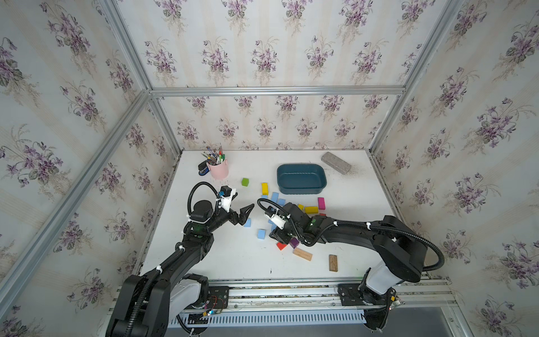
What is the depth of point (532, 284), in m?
0.537
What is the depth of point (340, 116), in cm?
111.1
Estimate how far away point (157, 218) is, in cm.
99.3
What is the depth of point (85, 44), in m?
0.642
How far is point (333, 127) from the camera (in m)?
1.165
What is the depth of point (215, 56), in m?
0.871
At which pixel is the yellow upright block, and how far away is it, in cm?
(264, 186), 105.0 cm
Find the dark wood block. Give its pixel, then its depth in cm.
(332, 258), 82.6 cm
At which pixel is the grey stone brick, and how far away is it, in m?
(336, 162), 1.137 m
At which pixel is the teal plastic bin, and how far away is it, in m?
(292, 178), 1.100 m
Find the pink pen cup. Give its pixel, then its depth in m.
(220, 171), 1.033 m
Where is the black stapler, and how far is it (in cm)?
(203, 168), 109.1 cm
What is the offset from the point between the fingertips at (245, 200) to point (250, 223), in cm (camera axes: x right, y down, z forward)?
1.0, 12.1, 10.6
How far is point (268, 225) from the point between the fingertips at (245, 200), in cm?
19.0
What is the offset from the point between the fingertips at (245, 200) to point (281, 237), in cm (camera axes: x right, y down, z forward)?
13.9, 13.1, -5.5
